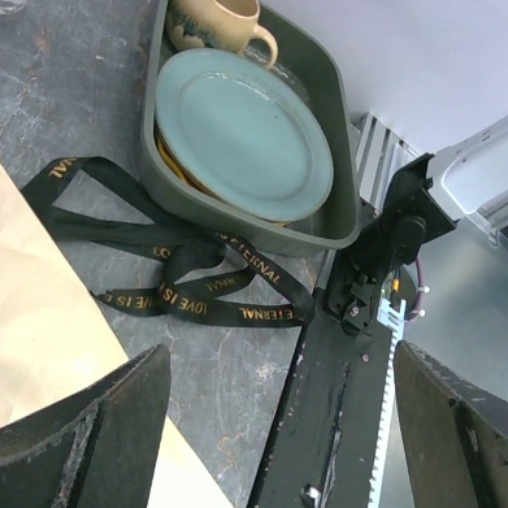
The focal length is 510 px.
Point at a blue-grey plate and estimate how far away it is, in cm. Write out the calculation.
Pixel: (234, 126)
Opposite edges: (169, 60), (317, 208)
Size in the image = sqrt((317 - 169)^2 + (208 - 60)^2) = 209 px
True size ≈ 21.7 cm
Depth = focal length * true size / size in the image = 510 * 21.7 / 209 = 53.0 cm
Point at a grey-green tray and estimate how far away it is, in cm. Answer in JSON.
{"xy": [307, 68], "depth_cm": 71.0}
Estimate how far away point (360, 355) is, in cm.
56.4
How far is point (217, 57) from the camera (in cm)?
56.8
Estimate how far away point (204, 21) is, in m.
0.554
